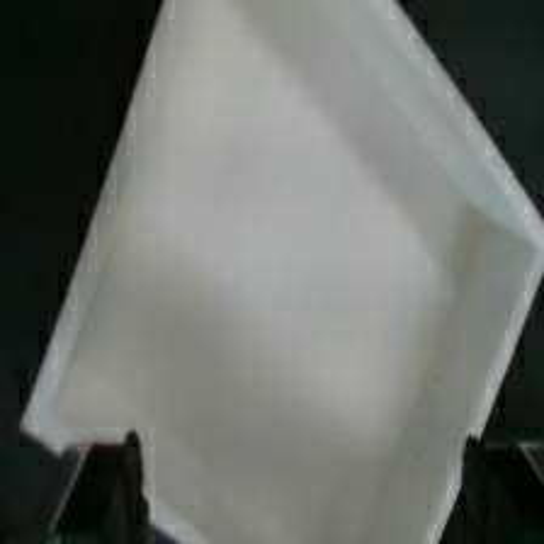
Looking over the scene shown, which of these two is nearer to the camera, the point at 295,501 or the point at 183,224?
the point at 183,224

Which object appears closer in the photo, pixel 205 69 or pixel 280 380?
pixel 205 69

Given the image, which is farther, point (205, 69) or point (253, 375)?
point (253, 375)

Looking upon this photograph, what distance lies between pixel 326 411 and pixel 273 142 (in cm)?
8.6

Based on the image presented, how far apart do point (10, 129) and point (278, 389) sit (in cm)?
13.7

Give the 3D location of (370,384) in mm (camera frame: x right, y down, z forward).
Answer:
(52, 36, 210)

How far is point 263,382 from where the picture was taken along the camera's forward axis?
0.197m

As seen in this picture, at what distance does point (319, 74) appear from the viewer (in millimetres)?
185

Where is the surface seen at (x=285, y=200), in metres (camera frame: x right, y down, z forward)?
(0.005, -0.019, 0.189)

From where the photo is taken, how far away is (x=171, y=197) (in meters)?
0.177

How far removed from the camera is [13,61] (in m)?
0.159

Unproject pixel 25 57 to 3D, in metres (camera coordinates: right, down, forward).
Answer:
(-0.105, -0.050, 0.160)

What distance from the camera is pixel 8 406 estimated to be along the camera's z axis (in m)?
0.173

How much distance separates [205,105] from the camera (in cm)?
17.6

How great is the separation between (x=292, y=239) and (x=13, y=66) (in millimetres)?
128

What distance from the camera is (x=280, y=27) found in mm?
180

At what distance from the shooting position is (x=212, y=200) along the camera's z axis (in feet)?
0.595

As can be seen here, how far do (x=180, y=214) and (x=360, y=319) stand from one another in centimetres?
9.8

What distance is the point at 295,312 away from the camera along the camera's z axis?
0.197m
